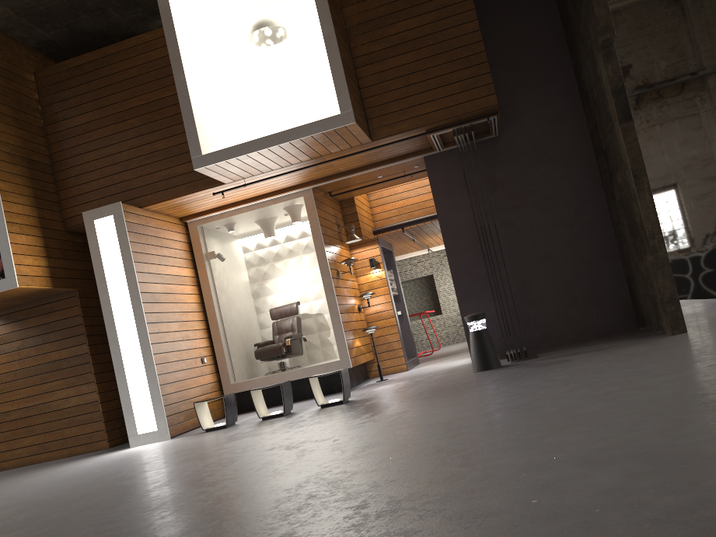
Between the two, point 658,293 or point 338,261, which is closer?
point 658,293

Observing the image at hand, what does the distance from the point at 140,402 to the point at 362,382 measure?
12.1ft

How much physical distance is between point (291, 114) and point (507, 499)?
7.98 m

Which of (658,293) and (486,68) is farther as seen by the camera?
(486,68)

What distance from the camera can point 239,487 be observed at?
4.01m

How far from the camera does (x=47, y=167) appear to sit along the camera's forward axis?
9.54 metres

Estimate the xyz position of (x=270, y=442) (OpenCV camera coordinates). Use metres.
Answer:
(-0.76, 1.50, 5.87)

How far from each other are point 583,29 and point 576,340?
3.98 metres

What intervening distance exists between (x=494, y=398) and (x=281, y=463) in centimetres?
184

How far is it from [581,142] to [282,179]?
13.5 feet

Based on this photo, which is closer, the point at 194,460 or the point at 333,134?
the point at 194,460

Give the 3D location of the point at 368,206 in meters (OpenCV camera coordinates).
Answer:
(0.21, -1.17, 13.02)

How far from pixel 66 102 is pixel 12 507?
19.9ft

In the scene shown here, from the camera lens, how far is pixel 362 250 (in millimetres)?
11691

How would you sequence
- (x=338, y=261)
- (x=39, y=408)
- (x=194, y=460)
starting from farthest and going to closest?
1. (x=338, y=261)
2. (x=39, y=408)
3. (x=194, y=460)

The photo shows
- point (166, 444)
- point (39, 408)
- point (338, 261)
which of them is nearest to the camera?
point (166, 444)

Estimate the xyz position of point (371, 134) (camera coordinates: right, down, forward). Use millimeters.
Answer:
(175, -1664, 8668)

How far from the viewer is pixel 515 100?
970 centimetres

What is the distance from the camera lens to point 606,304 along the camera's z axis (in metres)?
9.29

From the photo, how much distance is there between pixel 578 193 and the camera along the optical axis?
9450 millimetres

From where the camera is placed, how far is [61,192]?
9.59 m

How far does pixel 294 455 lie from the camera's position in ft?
15.7

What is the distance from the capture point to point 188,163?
920 cm
